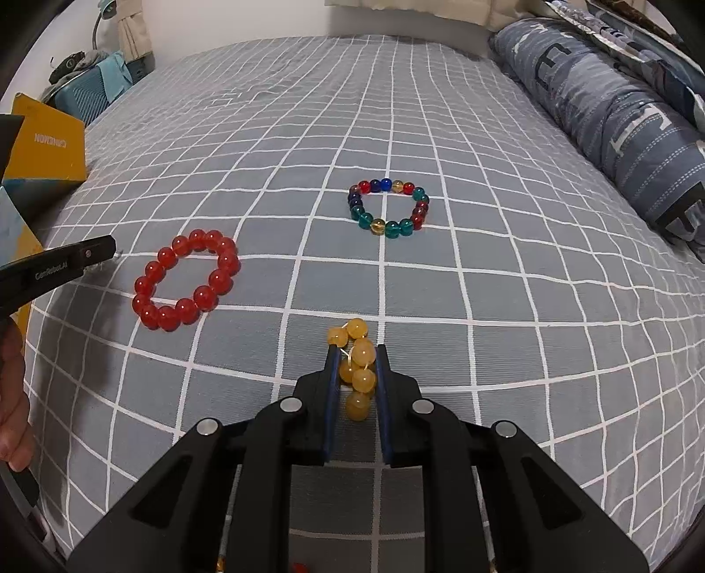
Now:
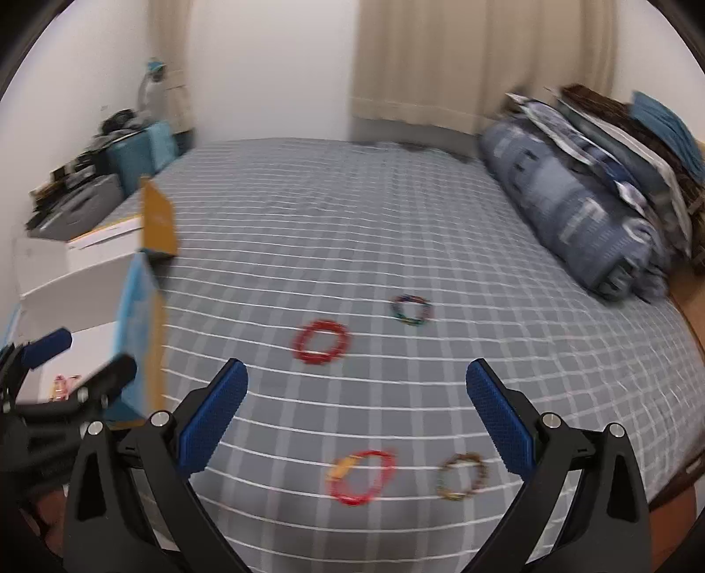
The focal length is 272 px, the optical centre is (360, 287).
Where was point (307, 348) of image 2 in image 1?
[157, 293]
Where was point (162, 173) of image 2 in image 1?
[113, 103]
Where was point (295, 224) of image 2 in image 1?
[231, 110]
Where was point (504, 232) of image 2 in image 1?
[533, 129]
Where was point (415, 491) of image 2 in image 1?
out of view
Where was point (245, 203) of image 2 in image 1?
[182, 105]
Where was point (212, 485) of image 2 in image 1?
out of view
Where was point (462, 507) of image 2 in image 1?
out of view
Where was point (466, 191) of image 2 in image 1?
[478, 83]
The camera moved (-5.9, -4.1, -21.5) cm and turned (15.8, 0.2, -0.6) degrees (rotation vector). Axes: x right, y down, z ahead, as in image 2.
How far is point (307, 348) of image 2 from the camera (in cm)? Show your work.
Match in image 1: (157, 293)
Lens distortion: too large to triangulate
Estimated depth ≈ 35.2 cm
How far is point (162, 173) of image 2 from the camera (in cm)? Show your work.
Match in image 1: (113, 103)
Lens distortion: too large to triangulate
Estimated depth ≈ 88.0 cm
